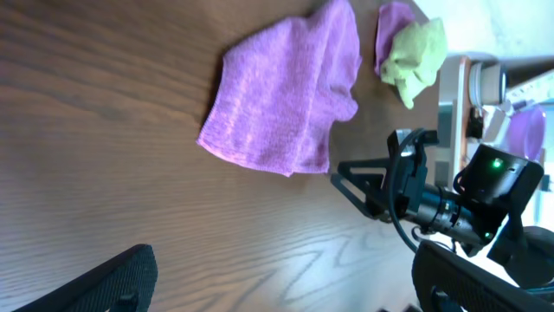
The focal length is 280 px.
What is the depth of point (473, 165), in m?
0.34
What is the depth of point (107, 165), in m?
0.22
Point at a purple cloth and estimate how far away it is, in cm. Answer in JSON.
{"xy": [291, 68], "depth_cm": 34.7}
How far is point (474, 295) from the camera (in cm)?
6.3
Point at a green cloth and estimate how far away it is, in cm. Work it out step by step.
Position in the image: (410, 68)
Edge pixels: (399, 92), (432, 20)
Span in the image = sqrt((432 - 399)^2 + (92 - 20)^2) = 79 px
Actual span: about 15.4 cm
Depth = focal length * actual span / span in the image = 280 * 15.4 / 79 = 54.6 cm
